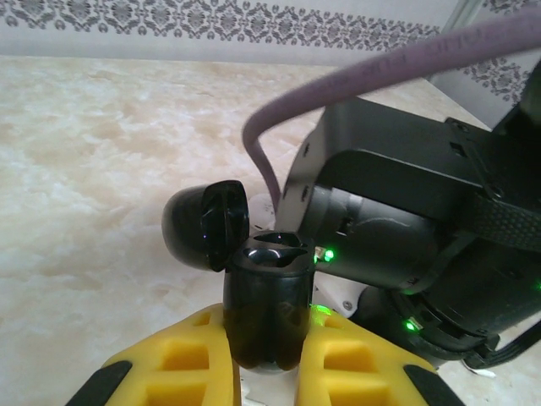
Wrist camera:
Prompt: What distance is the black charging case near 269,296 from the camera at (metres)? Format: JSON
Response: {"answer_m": 0.067}

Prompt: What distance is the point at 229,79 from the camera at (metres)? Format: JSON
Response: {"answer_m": 0.590}

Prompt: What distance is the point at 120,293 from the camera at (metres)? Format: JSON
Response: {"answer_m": 0.284}

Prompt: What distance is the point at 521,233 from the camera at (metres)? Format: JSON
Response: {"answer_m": 0.106}

